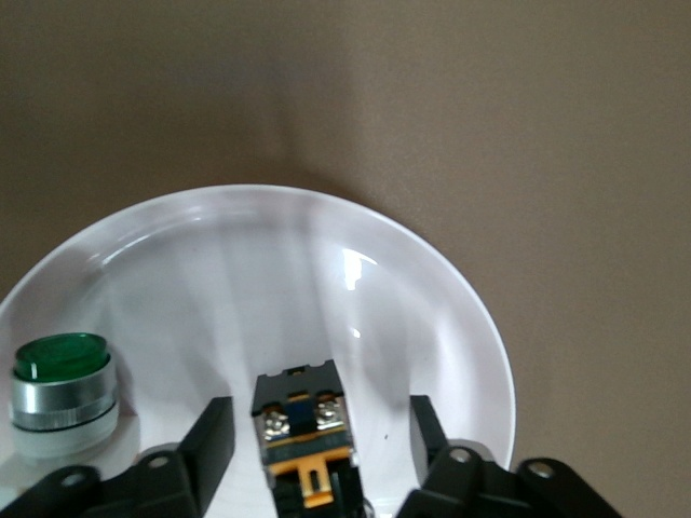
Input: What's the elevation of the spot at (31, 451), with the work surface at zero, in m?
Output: around 0.031 m
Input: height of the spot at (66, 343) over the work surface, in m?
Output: around 0.016 m
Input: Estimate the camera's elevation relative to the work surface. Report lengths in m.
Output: around 0.147 m
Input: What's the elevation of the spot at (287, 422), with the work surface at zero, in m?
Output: around 0.033 m
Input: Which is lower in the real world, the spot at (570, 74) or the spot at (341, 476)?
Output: the spot at (570, 74)
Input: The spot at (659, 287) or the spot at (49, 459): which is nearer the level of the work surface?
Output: the spot at (659, 287)
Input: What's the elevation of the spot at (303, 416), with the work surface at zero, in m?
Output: around 0.033 m
